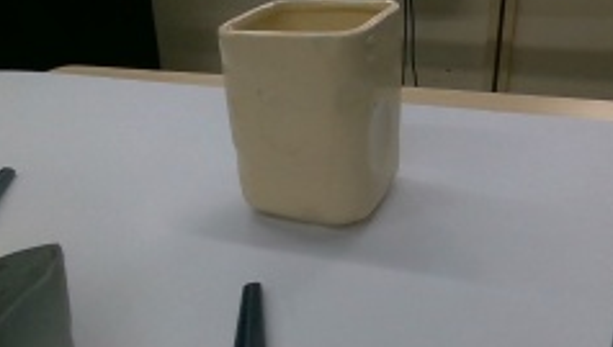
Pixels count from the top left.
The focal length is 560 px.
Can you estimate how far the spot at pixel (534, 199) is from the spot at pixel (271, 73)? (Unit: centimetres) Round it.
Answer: 17
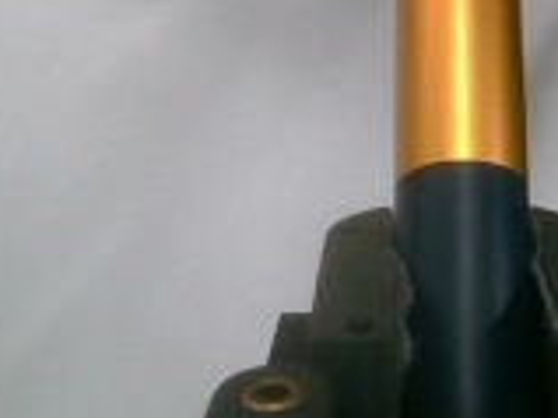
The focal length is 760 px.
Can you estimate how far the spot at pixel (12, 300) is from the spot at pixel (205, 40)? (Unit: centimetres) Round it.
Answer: 12
